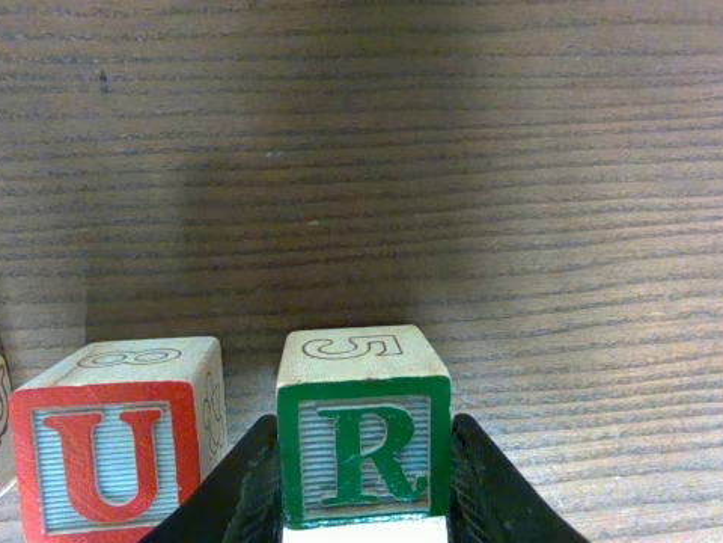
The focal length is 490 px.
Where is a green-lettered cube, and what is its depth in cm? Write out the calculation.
Location: (363, 376)
Endpoints: (278, 430), (450, 421)
Span in the image = sqrt((450 - 278)^2 + (430 - 421)^2) = 172 px
Physical span ≈ 2.8 cm
Distance = focal length * physical span / span in the image = 490 * 2.8 / 172 = 8.0 cm
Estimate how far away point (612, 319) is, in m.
0.124
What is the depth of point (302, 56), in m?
0.107
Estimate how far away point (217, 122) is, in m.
0.107
